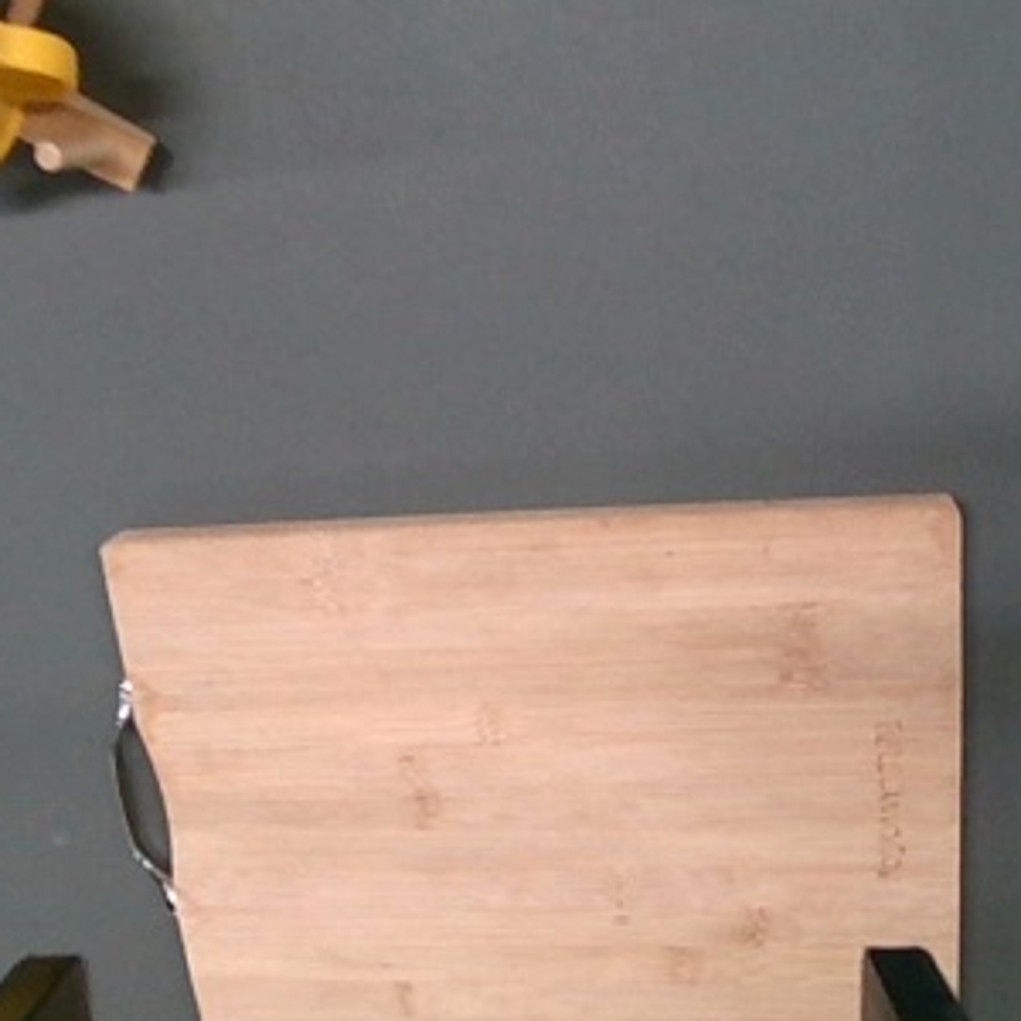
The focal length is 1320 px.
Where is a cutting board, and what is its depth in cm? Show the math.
Location: (536, 781)
Edges: (164, 803), (956, 772)
Size in pixels = √((956 - 164)² + (803 - 772)²) = 793 px
Actual size ≈ 32.4 cm
Depth = focal length · actual size / size in pixels = 1320 · 32.4 / 793 = 53.9 cm
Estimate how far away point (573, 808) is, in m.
0.53
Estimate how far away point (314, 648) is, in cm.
52.4
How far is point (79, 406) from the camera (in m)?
0.52
